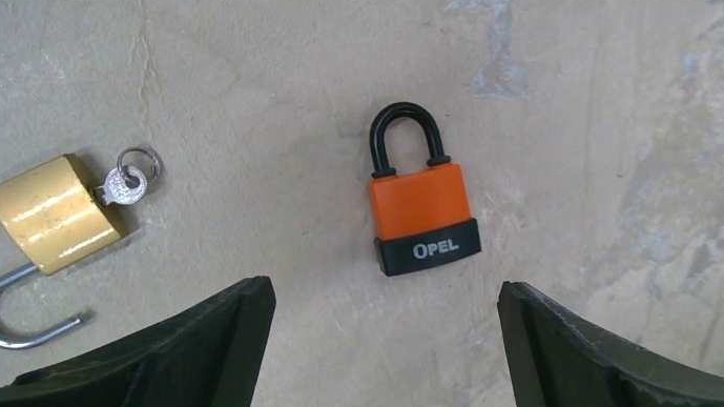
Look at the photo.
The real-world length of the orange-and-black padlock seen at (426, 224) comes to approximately 0.072 meters.
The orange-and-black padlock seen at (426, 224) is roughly 0.041 meters across.
